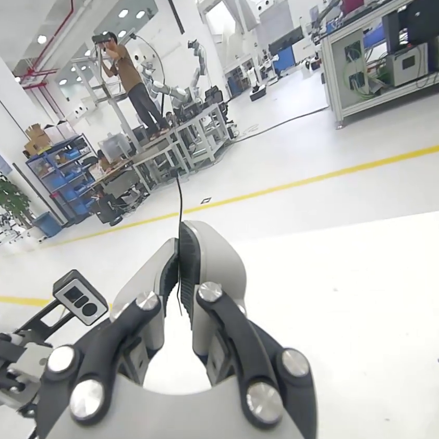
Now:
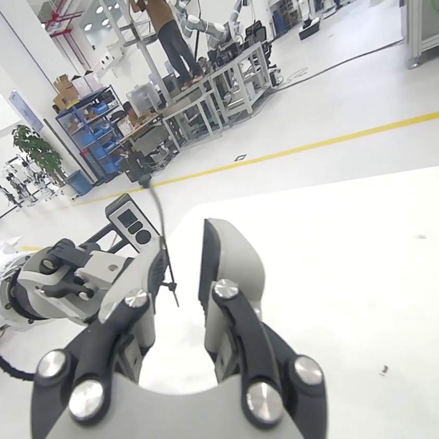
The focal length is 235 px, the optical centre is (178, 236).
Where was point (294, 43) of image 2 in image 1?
[246, 103]
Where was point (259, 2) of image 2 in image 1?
[215, 71]
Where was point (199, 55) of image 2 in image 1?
[166, 111]
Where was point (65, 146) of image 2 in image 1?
[35, 189]
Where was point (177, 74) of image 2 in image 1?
[145, 126]
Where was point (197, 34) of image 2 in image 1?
[162, 95]
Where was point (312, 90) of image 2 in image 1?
[263, 143]
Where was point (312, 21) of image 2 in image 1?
[259, 87]
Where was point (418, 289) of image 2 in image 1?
[331, 341]
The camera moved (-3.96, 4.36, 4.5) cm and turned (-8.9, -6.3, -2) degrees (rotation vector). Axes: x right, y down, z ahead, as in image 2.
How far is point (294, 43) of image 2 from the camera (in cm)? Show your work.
In image 1: (246, 103)
Lens distortion: small
With the camera's turn undone = (246, 103) rotated by (8.9, 6.3, 2) degrees = (291, 46)
Disparity in x = 291 - 294 = -3 px, too small to triangulate
Depth by eye ≈ 496.7 cm
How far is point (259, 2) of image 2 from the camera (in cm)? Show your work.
In image 1: (215, 71)
Lens distortion: small
With the camera's turn undone = (215, 71) rotated by (8.9, 6.3, 2) degrees = (257, 6)
Disparity in y = 6 - 2 = 4 px, too small to triangulate
Depth by eye ≈ 471.2 cm
